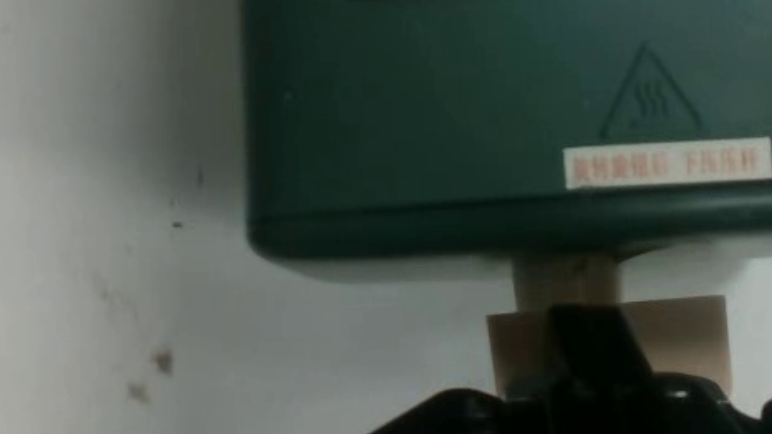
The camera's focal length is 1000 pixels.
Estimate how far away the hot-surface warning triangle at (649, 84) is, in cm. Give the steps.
Real span ~ 1.5 cm
Opposite edges: (648, 47), (651, 141)
Apparent span = sqrt((651 - 648)**2 + (141 - 47)**2) = 94 px
Depth = focal length * real span / apparent span = 1000 * 1.5 / 94 = 16.0 cm
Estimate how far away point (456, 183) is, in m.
0.155
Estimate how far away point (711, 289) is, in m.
0.315
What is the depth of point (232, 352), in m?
0.313
